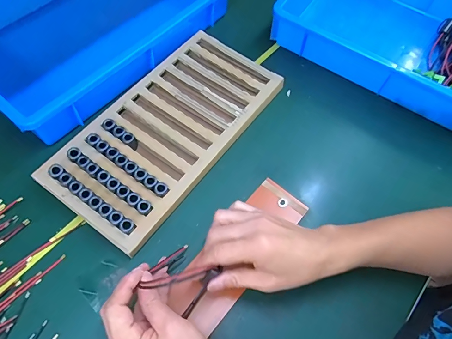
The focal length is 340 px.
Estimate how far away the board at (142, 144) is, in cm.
50.4
